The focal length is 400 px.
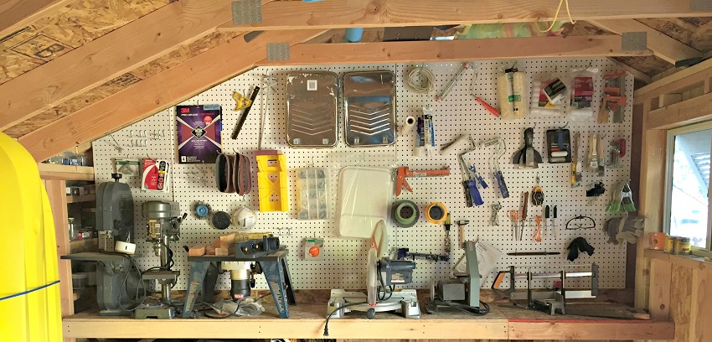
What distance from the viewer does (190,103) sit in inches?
90.0

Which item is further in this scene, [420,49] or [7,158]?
[420,49]

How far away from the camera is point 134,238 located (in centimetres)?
232

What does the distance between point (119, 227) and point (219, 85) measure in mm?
948

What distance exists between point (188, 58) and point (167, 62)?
0.10 m

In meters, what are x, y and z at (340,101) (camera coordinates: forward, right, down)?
(2.26, -0.09, -0.39)

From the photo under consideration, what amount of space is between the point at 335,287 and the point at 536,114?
149cm

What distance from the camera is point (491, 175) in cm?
224

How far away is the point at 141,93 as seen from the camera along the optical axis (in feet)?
6.76

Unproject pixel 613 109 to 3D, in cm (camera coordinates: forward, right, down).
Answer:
(215, 138, -33)

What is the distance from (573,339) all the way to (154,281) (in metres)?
2.28

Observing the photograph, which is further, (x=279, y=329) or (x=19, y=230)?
(x=279, y=329)

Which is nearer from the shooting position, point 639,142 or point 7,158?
point 7,158

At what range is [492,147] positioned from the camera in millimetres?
2227

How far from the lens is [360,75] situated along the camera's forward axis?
2.23 meters

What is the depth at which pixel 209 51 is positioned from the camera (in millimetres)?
2006

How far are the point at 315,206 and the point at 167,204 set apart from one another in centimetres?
81

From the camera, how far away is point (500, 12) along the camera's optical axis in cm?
146

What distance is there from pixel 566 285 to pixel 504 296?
35 centimetres

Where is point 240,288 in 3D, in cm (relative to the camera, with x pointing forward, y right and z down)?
(216, -62, 63)

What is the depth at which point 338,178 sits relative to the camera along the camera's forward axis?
7.55ft
